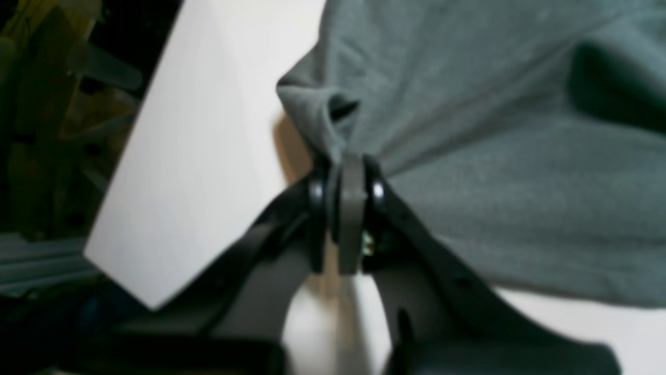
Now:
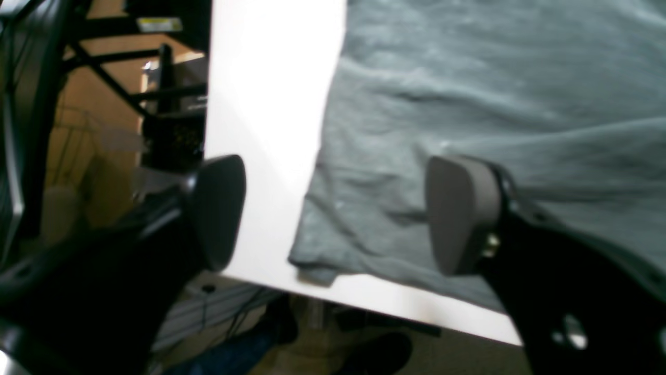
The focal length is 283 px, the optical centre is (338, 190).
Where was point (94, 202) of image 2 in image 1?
[28, 54]
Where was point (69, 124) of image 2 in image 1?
out of view
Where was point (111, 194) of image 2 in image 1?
[51, 52]
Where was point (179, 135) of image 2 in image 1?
[150, 19]
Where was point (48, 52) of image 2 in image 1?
out of view
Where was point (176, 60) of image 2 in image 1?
out of view
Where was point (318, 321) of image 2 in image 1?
hidden
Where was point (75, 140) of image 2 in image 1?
out of view
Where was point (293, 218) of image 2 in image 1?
hidden
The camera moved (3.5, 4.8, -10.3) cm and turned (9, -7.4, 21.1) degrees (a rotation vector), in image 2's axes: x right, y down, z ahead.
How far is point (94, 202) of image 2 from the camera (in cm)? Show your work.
In image 1: (28, 54)
Lens distortion: too large to triangulate
Depth by eye ≈ 180.6 cm
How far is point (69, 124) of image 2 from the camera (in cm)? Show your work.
In image 1: out of view, so can't triangulate
Depth by eye ≈ 205.7 cm
